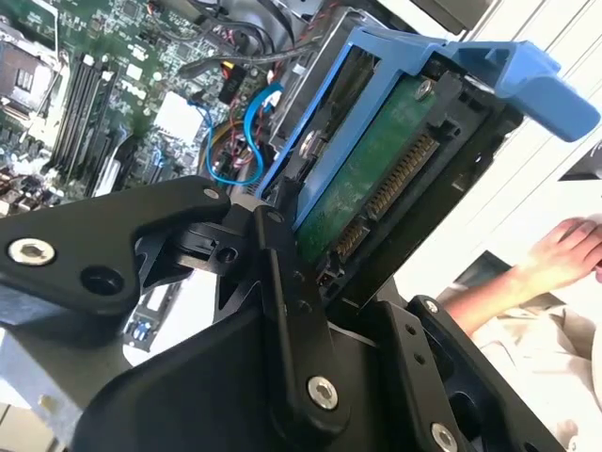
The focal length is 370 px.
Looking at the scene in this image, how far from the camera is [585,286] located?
72.8 cm

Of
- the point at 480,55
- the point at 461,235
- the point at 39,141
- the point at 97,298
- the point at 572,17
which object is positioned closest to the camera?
the point at 97,298

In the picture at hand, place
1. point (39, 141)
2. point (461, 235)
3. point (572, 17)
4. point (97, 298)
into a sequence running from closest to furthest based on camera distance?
point (97, 298), point (572, 17), point (39, 141), point (461, 235)

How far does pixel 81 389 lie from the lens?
0.060m

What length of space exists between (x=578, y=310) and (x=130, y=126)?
90.6cm

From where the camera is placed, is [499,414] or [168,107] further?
[168,107]

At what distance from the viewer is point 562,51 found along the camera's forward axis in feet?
1.289

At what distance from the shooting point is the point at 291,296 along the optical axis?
0.083 m

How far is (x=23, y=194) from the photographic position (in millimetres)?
457

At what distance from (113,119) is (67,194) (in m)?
0.119

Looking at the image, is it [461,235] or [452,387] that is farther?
[461,235]

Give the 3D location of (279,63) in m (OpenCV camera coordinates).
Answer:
(-0.018, -0.144, 0.332)

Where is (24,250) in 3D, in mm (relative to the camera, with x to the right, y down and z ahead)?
(-48, 5, 64)

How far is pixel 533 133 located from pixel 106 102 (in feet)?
1.618

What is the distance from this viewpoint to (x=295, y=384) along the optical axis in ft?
0.209

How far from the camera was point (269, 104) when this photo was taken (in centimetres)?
35.7

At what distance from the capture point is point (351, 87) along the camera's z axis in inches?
5.91

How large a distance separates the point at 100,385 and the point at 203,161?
12.83 inches

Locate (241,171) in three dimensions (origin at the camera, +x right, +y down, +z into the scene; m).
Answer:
(-0.061, -0.054, 0.386)

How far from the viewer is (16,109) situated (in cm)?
40.8

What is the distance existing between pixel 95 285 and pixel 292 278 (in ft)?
0.136

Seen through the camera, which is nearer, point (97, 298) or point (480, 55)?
point (97, 298)
